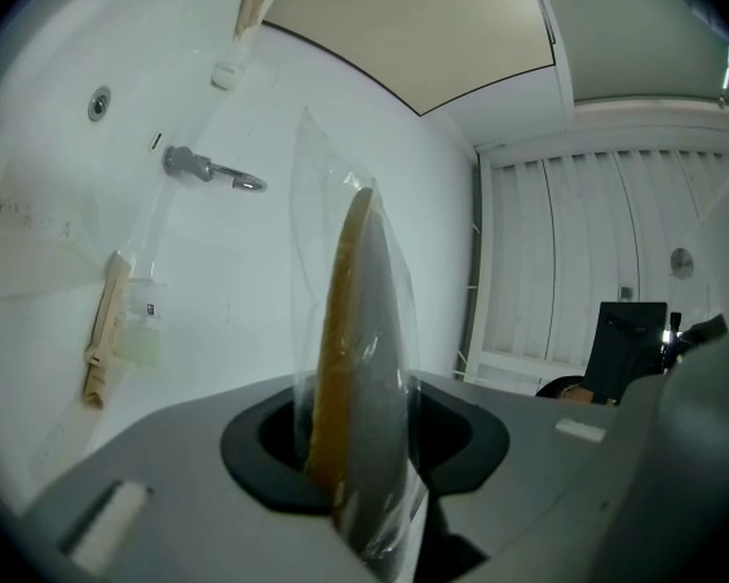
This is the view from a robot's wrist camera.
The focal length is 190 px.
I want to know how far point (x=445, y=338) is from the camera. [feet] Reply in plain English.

It's 4.4 ft away.

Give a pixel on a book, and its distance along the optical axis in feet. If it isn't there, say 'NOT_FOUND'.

NOT_FOUND

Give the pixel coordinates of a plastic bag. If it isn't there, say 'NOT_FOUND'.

(x=309, y=193)

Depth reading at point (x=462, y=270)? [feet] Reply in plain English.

It's 4.8 ft away.

